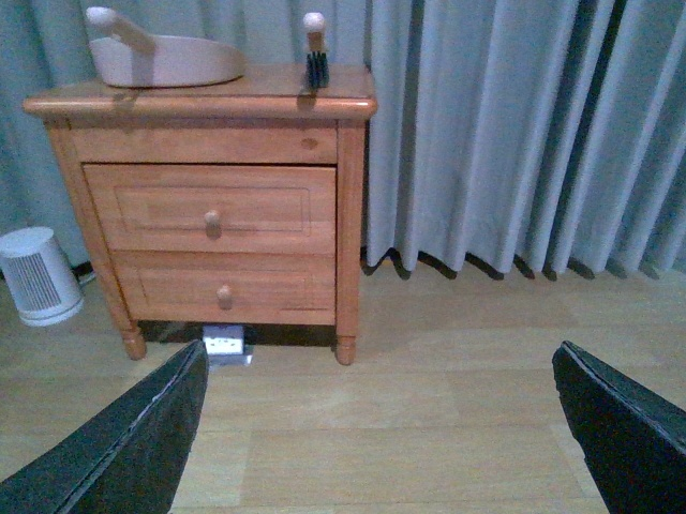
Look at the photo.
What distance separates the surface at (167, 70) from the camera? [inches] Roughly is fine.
24

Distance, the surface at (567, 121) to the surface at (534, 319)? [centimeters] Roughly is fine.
45

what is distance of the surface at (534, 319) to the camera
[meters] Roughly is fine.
1.01

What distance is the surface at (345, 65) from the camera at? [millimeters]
852

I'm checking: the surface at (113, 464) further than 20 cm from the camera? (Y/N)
N

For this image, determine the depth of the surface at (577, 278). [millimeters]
1133

